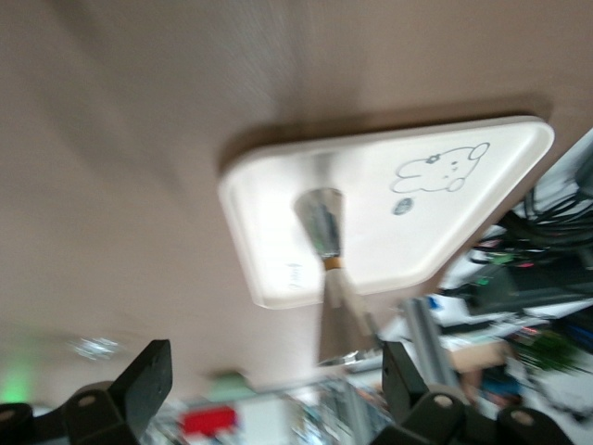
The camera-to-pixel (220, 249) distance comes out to 0.322m.
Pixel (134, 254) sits 0.303m from the camera.
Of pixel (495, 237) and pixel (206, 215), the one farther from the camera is pixel (495, 237).
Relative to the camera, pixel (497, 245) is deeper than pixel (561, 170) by 0.125m.
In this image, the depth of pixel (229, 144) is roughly 0.204m.
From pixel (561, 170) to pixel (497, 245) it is 0.145m.
